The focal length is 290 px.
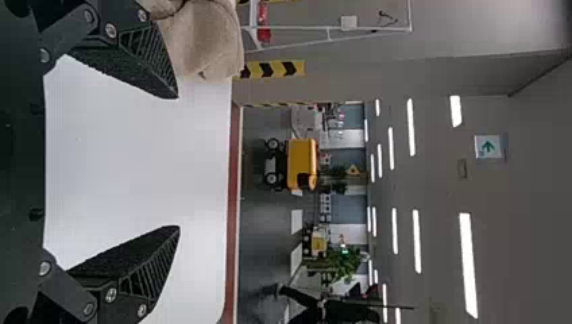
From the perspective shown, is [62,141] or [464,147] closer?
[62,141]

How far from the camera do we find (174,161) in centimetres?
45.7

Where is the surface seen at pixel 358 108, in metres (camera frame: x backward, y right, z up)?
(-14.477, 3.348, 2.572)

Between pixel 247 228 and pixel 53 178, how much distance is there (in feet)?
11.073

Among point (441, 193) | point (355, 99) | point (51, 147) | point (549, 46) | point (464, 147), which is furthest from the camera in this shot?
point (441, 193)

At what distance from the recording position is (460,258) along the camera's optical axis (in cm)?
400.2

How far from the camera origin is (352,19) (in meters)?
2.293

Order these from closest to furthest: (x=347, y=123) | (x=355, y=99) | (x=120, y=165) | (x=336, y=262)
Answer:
(x=120, y=165)
(x=355, y=99)
(x=336, y=262)
(x=347, y=123)

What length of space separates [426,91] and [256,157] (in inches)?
89.96

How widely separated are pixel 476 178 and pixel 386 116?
6.486m

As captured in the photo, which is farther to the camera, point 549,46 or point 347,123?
point 347,123

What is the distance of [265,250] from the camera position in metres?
4.324

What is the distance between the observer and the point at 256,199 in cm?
396.5

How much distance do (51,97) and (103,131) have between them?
0.062 metres

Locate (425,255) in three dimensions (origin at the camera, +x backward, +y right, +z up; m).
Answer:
(-5.605, 2.602, -1.830)

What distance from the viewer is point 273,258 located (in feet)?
15.874

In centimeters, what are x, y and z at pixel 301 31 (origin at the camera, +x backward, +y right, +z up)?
(-233.7, 8.9, 103.2)

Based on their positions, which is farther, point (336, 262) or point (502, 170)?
point (336, 262)

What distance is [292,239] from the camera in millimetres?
6754

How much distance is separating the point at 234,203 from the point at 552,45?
2891 millimetres

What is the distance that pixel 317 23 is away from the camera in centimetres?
234.7

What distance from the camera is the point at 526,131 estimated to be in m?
2.528

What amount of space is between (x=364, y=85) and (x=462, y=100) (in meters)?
2.011
